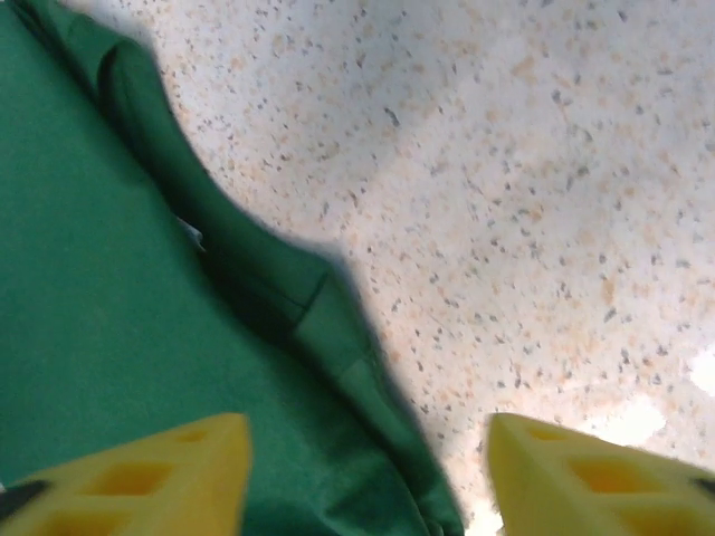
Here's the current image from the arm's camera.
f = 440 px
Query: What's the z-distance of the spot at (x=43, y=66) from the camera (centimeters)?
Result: 19.0 centimeters
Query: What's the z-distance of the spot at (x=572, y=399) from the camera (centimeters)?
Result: 14.4 centimeters
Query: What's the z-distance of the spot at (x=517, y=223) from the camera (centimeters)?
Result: 14.3 centimeters
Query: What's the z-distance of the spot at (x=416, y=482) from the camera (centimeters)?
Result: 16.3 centimeters
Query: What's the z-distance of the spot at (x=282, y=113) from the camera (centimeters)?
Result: 17.2 centimeters
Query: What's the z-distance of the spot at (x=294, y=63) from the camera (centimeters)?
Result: 16.7 centimeters
